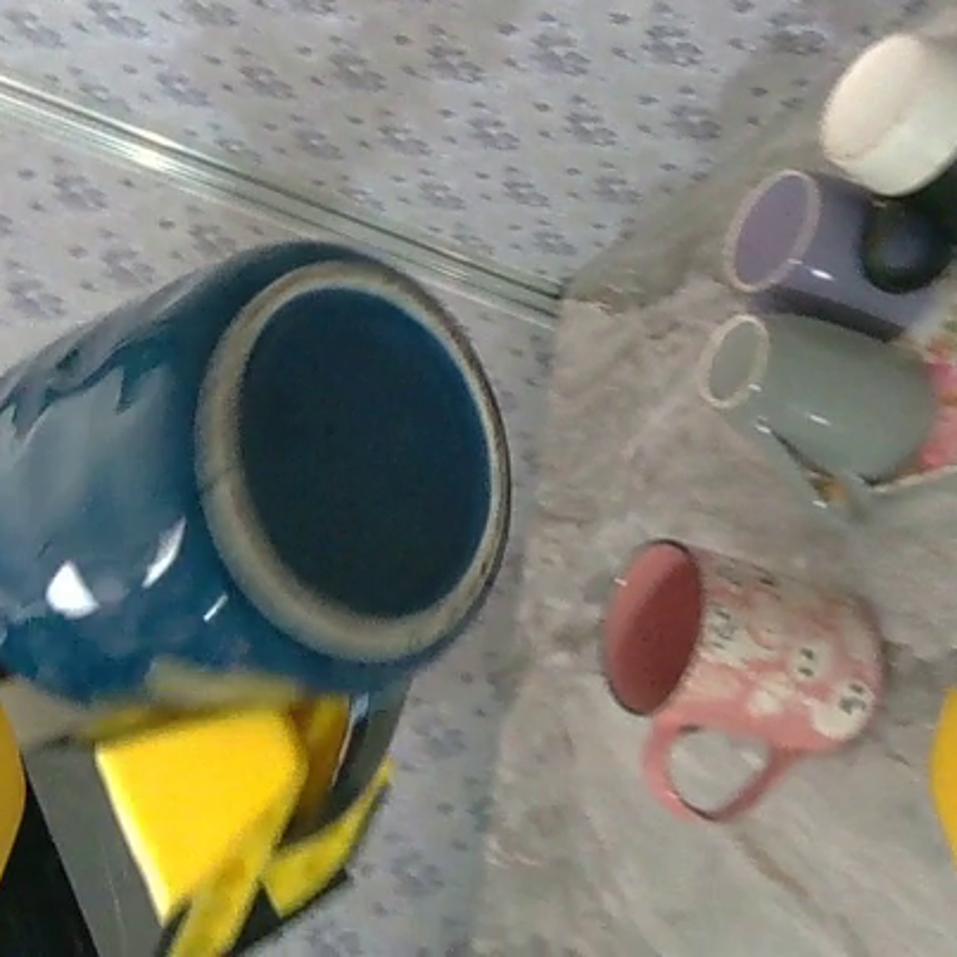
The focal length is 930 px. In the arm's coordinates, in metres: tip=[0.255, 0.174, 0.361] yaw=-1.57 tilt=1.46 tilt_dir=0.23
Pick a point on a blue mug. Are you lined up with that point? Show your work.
Blue mug: pixel (233, 495)
Spot straight below the gripper: right of the image
Error right in the image: about -0.034 m
Error up in the image: about 0.053 m
Image right, in the arm's axes = (cos(yaw), sin(yaw)) = (cos(-1.57), sin(-1.57)) = (0.001, -1.000)
Image up, in the arm's axes = (-sin(yaw), cos(yaw)) = (1.000, 0.001)
Move = error right * image right + error up * image up = -0.034 * (0.001, -1.000) + 0.053 * (1.000, 0.001) = (0.053, 0.034) m
New position = tip + move = (0.255, 0.174) + (0.053, 0.034) = (0.308, 0.208) m
Length of the move = sqrt(0.053^2 + 0.034^2) = 0.063 m
Lined up (within 0.02 m)? 0.063 >= 0.02, so no
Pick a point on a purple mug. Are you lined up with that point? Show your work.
Purple mug: pixel (808, 250)
Spot straight below the gripper: right of the image
Error right in the image: about -0.075 m
Error up in the image: about 0.371 m
Image right, in the arm's axes = (cos(yaw), sin(yaw)) = (cos(-1.57), sin(-1.57)) = (0.001, -1.000)
Image up, in the arm's axes = (-sin(yaw), cos(yaw)) = (1.000, 0.001)
Move = error right * image right + error up * image up = -0.075 * (0.001, -1.000) + 0.371 * (1.000, 0.001) = (0.371, 0.075) m
New position = tip + move = (0.255, 0.174) + (0.371, 0.075) = (0.626, 0.249) m
Length of the move = sqrt(0.371^2 + 0.075^2) = 0.379 m
Lined up (within 0.02 m)? 0.379 >= 0.02, so no
